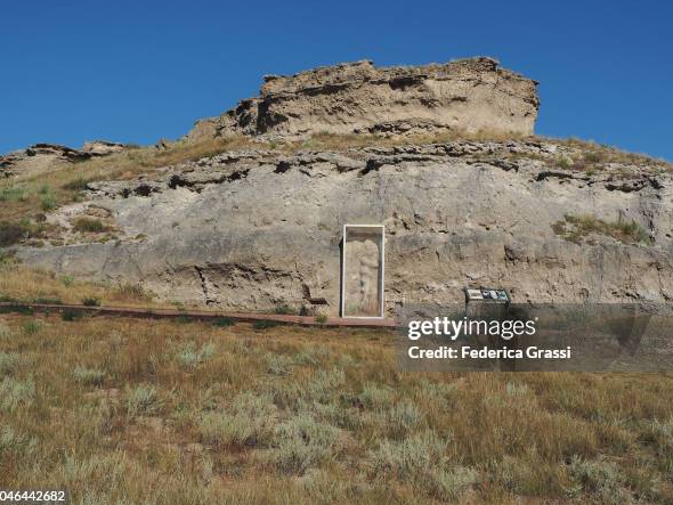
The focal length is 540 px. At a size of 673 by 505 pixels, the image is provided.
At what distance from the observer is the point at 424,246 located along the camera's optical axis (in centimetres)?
1970

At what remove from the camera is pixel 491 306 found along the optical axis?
13406mm

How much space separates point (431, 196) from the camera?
21007 mm

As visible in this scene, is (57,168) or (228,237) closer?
(228,237)

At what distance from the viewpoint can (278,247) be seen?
66.3 feet

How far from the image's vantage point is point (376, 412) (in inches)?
295

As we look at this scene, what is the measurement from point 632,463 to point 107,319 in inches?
476

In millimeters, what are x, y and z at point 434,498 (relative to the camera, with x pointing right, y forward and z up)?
(881, 4912, -2226)

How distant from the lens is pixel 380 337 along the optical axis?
13863 mm

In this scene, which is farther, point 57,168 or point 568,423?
point 57,168

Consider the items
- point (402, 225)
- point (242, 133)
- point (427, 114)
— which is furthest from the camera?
point (242, 133)

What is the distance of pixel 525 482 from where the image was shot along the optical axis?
5177 millimetres

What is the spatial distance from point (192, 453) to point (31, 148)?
4877 cm

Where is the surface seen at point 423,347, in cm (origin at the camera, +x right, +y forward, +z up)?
(207, 1288, -225)

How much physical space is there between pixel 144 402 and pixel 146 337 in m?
4.52

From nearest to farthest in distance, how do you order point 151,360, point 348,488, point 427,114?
point 348,488 → point 151,360 → point 427,114

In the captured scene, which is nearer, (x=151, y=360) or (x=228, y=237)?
(x=151, y=360)

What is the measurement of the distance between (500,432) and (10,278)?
60.4ft

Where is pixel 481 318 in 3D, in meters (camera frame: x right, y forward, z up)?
(3.54, 13.22, -1.61)

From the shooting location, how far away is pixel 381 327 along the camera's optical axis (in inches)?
584

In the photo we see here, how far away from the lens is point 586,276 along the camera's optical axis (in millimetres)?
19063

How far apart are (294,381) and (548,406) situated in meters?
3.83

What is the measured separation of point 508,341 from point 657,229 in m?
12.7
